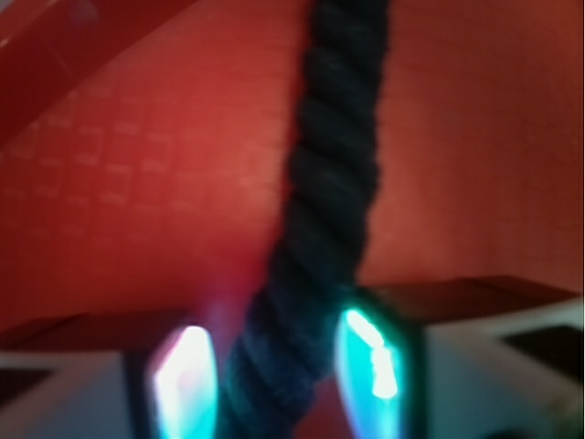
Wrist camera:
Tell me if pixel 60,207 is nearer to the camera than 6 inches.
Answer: yes
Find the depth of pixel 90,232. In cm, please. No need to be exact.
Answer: 7 centimetres
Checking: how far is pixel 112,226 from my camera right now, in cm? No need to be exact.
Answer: 7 centimetres
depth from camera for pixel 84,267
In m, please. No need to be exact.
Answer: 0.07 metres
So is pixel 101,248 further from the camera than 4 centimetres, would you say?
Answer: yes
